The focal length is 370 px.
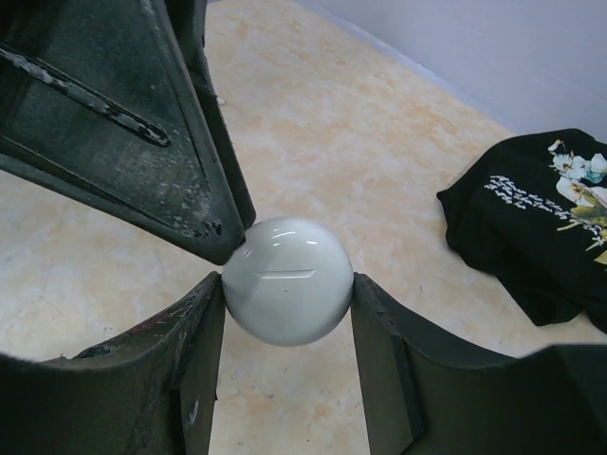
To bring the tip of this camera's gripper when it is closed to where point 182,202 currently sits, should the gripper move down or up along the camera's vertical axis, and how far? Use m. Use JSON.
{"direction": "up", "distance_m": 0.028}

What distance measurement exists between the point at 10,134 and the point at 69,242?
28.0 centimetres

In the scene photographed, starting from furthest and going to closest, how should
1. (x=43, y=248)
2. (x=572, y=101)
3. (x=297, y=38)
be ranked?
(x=297, y=38), (x=572, y=101), (x=43, y=248)

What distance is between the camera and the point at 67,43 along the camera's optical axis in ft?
0.28

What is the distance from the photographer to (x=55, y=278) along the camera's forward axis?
31.0 cm

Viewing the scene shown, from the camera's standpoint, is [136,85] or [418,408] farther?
[136,85]

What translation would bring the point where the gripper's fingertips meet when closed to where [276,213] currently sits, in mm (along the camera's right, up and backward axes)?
(-24, 38, -239)

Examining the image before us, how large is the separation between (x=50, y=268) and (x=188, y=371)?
0.29 meters

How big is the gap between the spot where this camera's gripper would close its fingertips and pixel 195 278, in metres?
0.20

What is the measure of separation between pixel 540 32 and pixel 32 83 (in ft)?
1.93

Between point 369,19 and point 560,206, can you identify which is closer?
point 560,206

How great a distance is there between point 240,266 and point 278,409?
0.621 feet

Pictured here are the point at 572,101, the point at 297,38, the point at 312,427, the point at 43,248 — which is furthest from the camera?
the point at 297,38

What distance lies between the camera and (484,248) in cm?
36.2

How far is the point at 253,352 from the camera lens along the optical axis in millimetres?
299

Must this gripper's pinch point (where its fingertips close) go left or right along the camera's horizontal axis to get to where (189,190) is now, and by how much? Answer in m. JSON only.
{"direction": "left", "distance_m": 0.027}

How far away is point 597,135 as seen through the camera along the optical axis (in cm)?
49.2

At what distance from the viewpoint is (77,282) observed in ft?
1.02

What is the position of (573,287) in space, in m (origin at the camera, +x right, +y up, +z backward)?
(0.246, -0.052, -0.335)

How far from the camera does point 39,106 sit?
89 mm

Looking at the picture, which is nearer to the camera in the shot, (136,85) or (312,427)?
(136,85)

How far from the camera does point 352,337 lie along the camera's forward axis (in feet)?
1.05

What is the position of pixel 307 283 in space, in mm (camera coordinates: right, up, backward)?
(2, -19, -131)

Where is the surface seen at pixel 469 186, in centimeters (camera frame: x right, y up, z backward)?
(18.1, 4.8, -40.2)

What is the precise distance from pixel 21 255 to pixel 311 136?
328 millimetres

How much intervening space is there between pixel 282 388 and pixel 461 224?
0.777 feet

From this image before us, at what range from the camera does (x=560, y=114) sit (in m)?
0.51
